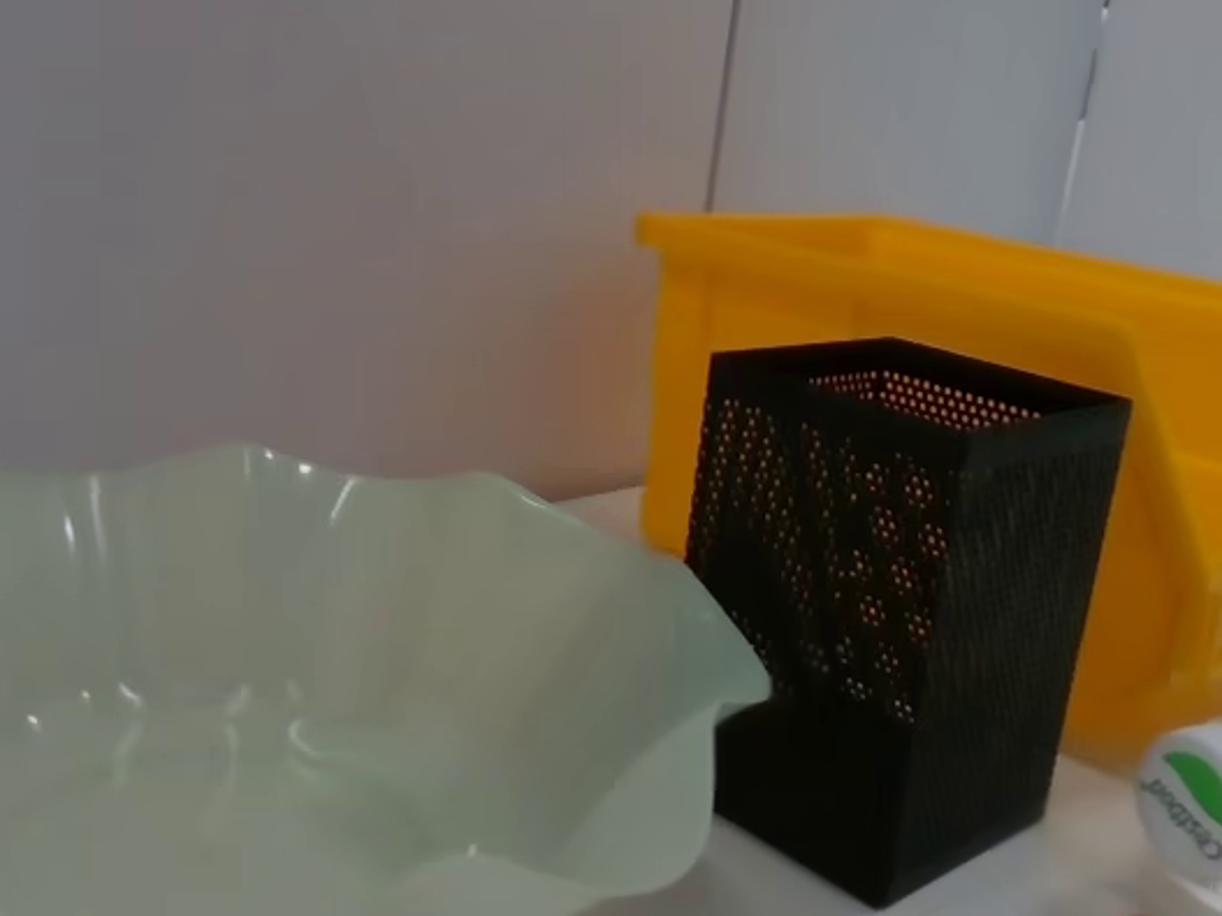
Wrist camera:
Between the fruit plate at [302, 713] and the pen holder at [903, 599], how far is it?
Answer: I'd say 0.154m.
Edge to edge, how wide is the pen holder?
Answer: Somewhere near 0.090m.
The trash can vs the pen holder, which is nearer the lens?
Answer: The nearer one is the pen holder.
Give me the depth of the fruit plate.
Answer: Roughly 0.350m.
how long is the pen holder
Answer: Somewhere around 0.134m.
